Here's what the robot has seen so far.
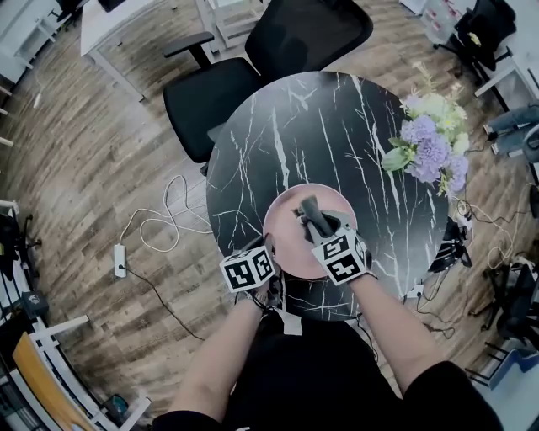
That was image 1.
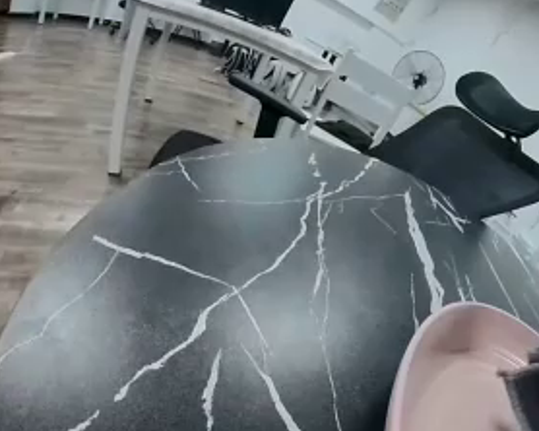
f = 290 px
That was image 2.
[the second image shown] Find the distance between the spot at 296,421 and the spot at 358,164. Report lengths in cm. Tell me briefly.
The distance is about 34.1 centimetres.

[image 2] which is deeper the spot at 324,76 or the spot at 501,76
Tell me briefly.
The spot at 501,76, I'd say.

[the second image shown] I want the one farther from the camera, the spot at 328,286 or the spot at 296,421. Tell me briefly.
The spot at 328,286 sits farther back.

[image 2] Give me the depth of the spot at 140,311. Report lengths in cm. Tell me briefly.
Depth: 12.2 centimetres.

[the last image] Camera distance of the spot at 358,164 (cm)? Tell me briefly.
I'd estimate 38.5 centimetres.

